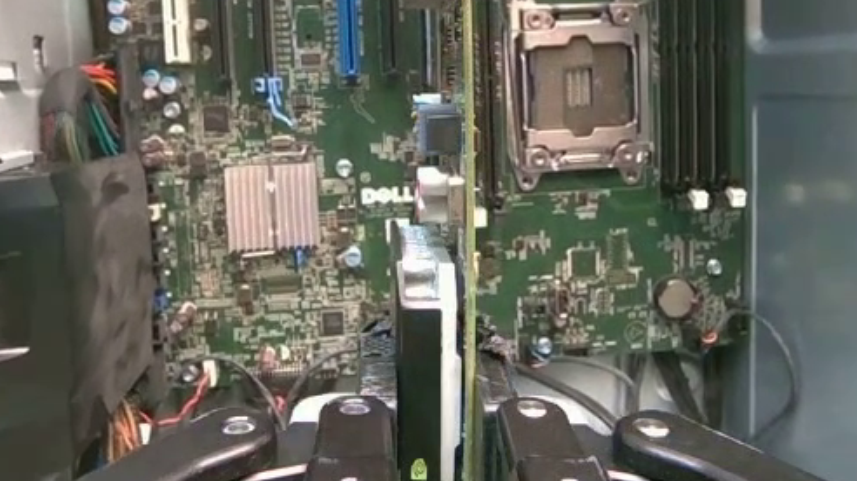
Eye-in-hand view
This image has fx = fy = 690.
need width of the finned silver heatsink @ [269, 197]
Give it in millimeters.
Roughly 44 millimetres.
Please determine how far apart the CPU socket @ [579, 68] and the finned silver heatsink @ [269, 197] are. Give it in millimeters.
Roughly 169 millimetres.
